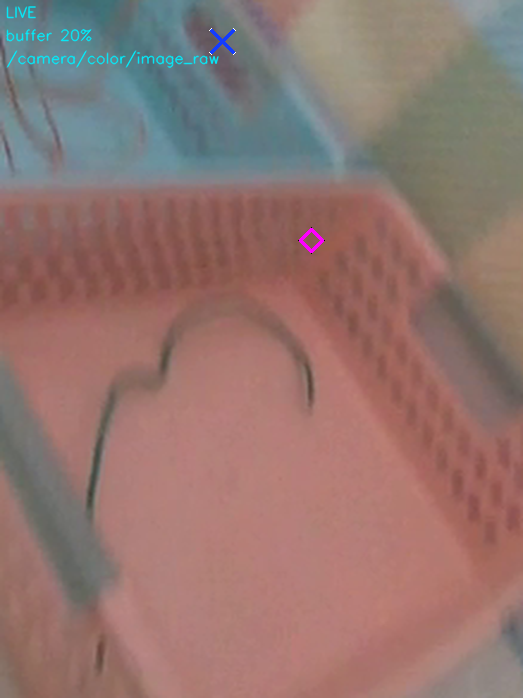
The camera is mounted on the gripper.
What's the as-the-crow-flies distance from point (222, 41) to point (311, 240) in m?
0.121
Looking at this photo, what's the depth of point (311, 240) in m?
0.515
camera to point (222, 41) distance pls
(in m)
0.520
